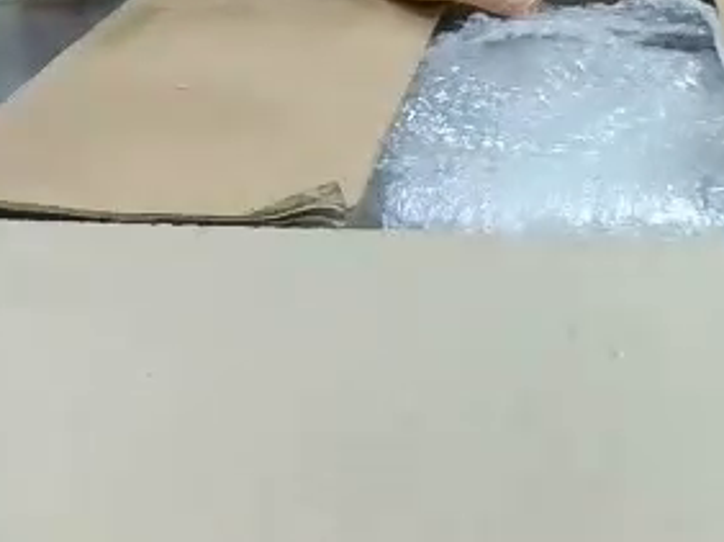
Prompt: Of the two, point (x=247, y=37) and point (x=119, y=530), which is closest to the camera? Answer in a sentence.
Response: Point (x=119, y=530) is in front.

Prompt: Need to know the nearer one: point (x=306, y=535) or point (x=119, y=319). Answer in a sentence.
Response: Point (x=306, y=535) is closest.

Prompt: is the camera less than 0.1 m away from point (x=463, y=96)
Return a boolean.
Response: False

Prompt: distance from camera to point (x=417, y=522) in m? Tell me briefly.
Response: Looks like 0.111 m.

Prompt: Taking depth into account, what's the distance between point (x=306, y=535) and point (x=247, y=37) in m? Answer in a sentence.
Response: I'd say 0.239 m.

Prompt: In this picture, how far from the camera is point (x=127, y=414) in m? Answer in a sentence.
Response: The camera is 0.135 m from point (x=127, y=414).

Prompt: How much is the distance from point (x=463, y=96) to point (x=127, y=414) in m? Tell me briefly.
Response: About 0.197 m, straight-line.

